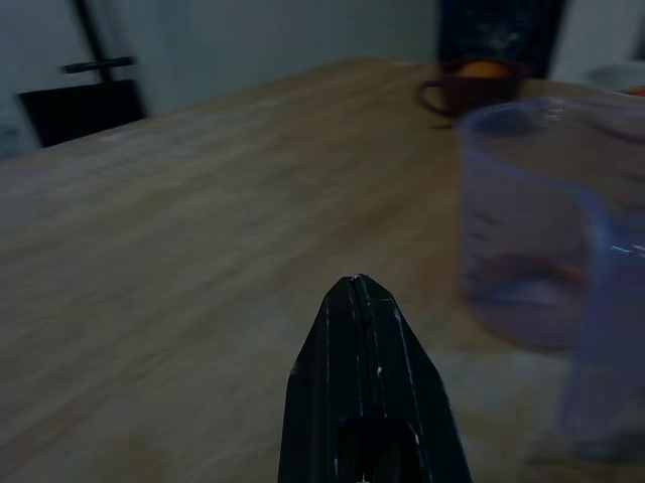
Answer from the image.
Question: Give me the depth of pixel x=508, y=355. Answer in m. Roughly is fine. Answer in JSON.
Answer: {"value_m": 0.22}

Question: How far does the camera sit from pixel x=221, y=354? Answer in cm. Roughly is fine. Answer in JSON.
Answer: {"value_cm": 23}

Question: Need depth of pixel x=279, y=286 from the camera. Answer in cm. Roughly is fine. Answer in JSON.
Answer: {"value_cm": 27}

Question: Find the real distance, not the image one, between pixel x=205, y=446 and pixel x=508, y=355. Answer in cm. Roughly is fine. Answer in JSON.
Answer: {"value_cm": 16}

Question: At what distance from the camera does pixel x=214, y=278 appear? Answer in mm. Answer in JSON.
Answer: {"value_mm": 282}

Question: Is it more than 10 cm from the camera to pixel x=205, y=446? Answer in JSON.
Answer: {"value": true}

